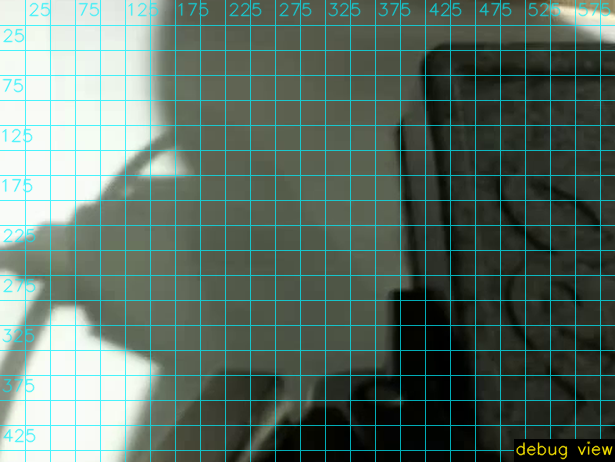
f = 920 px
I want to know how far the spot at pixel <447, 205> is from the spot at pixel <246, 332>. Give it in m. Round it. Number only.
0.10
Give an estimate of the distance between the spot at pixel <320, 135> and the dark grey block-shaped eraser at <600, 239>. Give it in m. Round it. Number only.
0.20
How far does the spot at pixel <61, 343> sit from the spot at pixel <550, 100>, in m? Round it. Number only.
0.13
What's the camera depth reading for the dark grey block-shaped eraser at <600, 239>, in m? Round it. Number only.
0.14
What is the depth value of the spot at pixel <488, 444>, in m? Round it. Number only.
0.12
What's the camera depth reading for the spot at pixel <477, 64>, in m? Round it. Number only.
0.16
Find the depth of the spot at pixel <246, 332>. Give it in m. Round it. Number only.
0.23
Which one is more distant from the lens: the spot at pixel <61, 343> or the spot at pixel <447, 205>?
spot at pixel <61, 343>
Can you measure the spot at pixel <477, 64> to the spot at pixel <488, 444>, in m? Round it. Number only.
0.07
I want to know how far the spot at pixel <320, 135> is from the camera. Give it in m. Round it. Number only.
0.33
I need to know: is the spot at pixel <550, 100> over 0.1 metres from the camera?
yep
